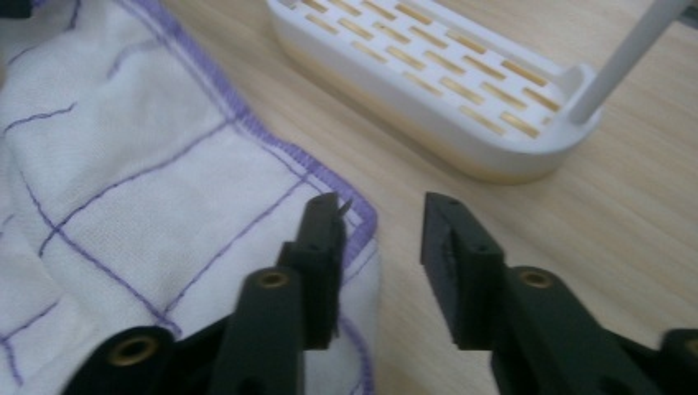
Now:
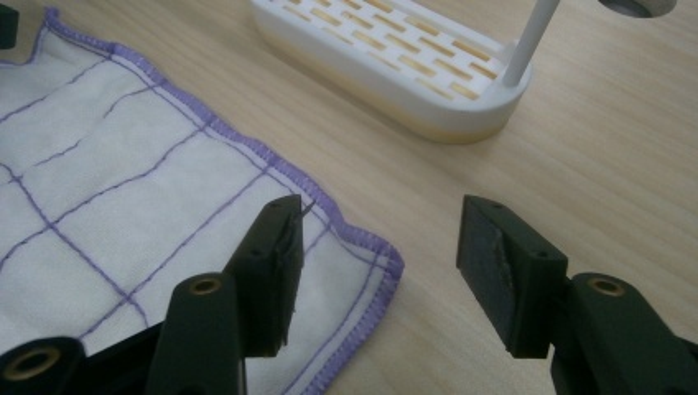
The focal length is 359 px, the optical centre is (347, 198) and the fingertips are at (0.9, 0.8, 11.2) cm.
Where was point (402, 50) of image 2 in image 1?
[444, 70]
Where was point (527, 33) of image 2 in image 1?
[611, 67]
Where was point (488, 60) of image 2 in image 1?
[544, 85]
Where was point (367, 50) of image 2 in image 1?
[404, 70]
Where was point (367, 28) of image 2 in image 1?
[403, 43]
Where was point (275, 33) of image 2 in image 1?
[298, 46]
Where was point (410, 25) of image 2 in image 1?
[453, 40]
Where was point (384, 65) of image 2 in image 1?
[423, 89]
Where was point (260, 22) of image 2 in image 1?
[281, 33]
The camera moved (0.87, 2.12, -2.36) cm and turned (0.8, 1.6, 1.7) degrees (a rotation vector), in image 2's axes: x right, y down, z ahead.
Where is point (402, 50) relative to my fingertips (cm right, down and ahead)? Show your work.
Match in image 1: (444, 70)
Lens distortion: small
Without the rotation = (444, 70) rotated by (-0.8, -1.6, -1.7) degrees = (429, 74)
Shift in x = 429 - 402 = 27 px
Pixels from centre = 429 - 347 = 82 px
Depth = (focal length * move right - pixels from centre * move ahead) / shift = (359 * 0.87 - 82 * (-2.36)) / 27 = (312.33 - (-193.52)) / 27 = 505.85 / 27 = 18.7 cm
Right of the camera = (x - centre x) * depth / focal length = (402 - 347) * 18.7 / 359 = 2.9 cm
Down from the camera = (y - centre y) * depth / focal length = (50 - 198) * 18.7 / 359 = -7.7 cm
Offset = (right, down, depth) - fingertips = (2.9, -7.7, 18.7) - (0.9, 0.8, 11.2) = (2.0, -8.5, 7.5) cm
Would the fingertips close on that exact spot? no
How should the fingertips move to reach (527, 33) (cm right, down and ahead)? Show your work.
Match in image 1: (611, 67)
Lens distortion: small
Without the rotation = (611, 67) rotated by (-0.8, -1.6, -1.7) degrees = (591, 68)
Shift in x = 591 - 527 = 64 px
Pixels from centre = 591 - 347 = 244 px
Depth = (focal length * move right - pixels from centre * move ahead) / shift = (359 * 0.87 - 244 * (-2.36)) / 64 = (312.33 - (-575.84)) / 64 = 888.17 / 64 = 13.9 cm
Right of the camera ≈ 7.1 cm
Down from the camera ≈ -6.5 cm
Offset = (right, down, depth) - fingertips = (7.1, -6.5, 13.9) - (0.9, 0.8, 11.2) = (6.2, -7.3, 2.7) cm
Would the fingertips close on that exact spot? no
